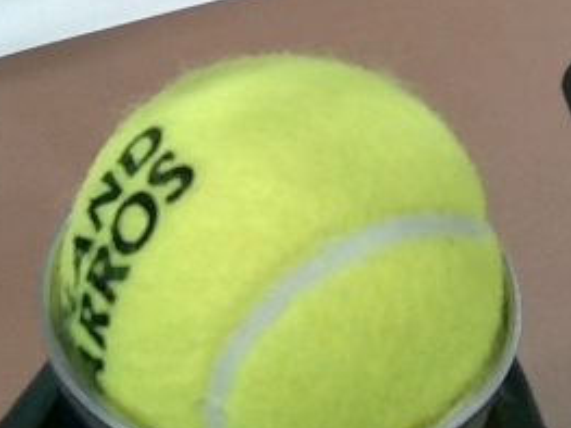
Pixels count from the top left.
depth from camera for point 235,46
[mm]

531

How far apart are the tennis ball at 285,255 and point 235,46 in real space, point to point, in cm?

44.2

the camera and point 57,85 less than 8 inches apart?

No.

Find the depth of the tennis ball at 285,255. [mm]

104

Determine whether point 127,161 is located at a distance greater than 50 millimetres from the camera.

Yes.

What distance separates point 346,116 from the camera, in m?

0.113

